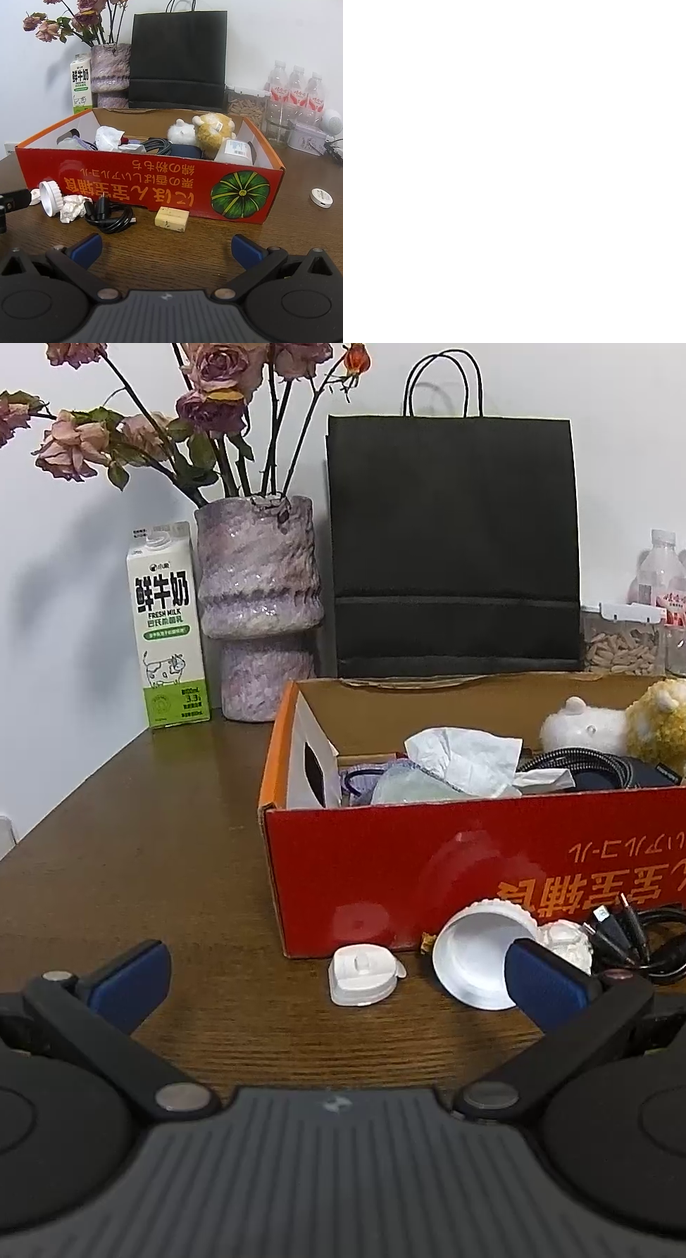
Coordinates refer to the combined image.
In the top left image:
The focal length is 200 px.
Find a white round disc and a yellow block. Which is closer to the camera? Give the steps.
White round disc: at (321, 198), depth ≈ 23.9 cm
Yellow block: at (172, 218), depth ≈ 20.1 cm
Depths: 20.1 < 23.9
Answer: yellow block
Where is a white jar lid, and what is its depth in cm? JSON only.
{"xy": [50, 198], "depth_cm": 19.0}
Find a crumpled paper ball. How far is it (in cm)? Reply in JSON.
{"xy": [71, 208], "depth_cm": 20.2}
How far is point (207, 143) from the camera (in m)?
0.27
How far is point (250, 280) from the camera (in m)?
0.06
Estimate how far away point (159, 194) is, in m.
0.21
